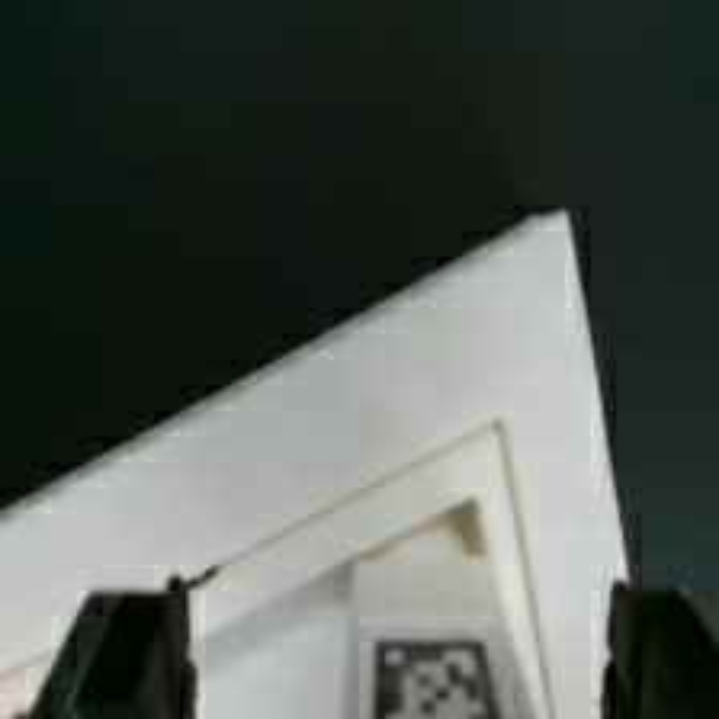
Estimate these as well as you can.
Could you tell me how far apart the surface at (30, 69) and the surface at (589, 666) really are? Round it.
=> 17 centimetres
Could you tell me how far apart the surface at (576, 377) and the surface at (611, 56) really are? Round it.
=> 5 centimetres
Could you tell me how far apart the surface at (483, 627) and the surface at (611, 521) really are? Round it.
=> 4 centimetres
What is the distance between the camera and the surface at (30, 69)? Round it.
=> 14 centimetres
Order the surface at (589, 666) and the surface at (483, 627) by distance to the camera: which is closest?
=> The surface at (483, 627)
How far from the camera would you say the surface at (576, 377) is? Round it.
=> 11 centimetres
